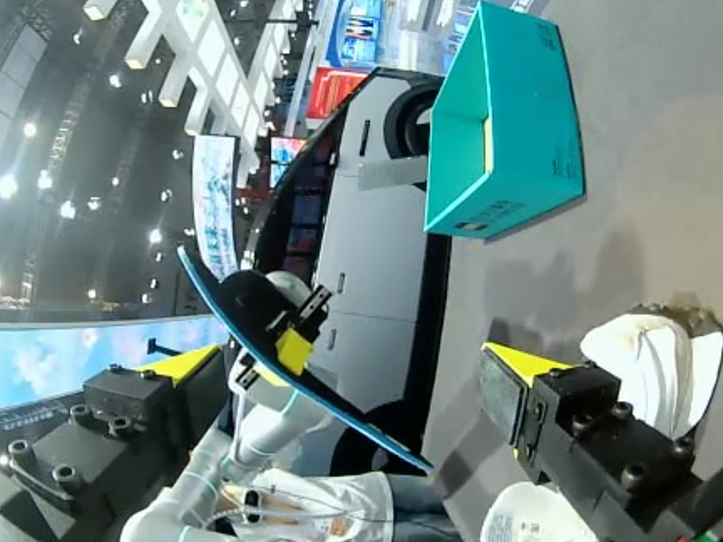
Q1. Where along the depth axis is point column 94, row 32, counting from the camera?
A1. 3.24 metres

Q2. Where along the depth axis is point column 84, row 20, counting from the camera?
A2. 2.96 metres

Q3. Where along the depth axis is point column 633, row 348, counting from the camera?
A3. 0.18 metres

